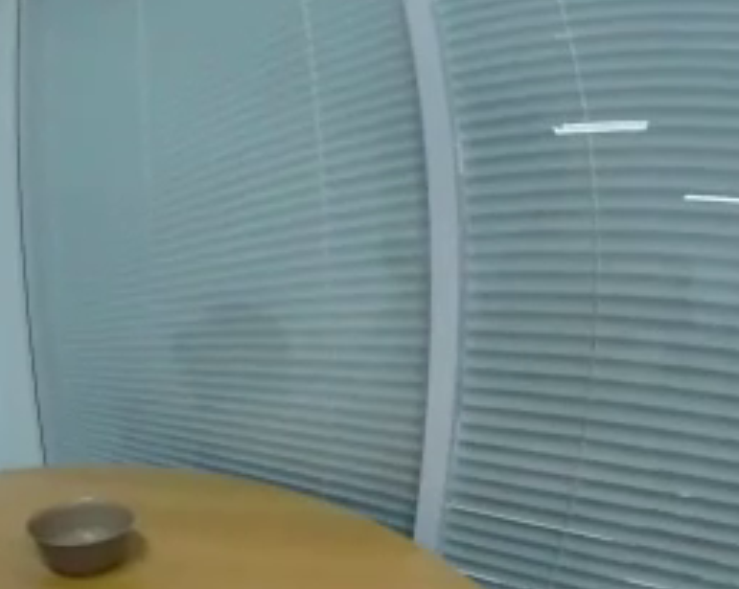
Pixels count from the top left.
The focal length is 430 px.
1. Figure out whether the spot at (96, 205) or the spot at (234, 567) is nearer the camera.
the spot at (234, 567)
2. How far is the spot at (21, 527) located from the spot at (237, 464) in centimetres? A rough figure will do.
about 37 centimeters
3. Tell me the distance between the camera and the spot at (585, 257). Answer in centimetres. A rough figure will do.
about 49 centimeters
4. camera-to-spot at (237, 464) minus camera-to-spot at (21, 527) in centimetres? A rough figure will do.
about 31 centimeters
5. Please determine how far apart the spot at (142, 328) and the spot at (585, 257) are. Answer in centimetres. A rough figure will do.
about 71 centimeters
6. The spot at (142, 328): less than 50 centimeters from camera?
no
7. Depth of the spot at (240, 518) from the viewer in centimetres? A rough figure will do.
about 46 centimeters
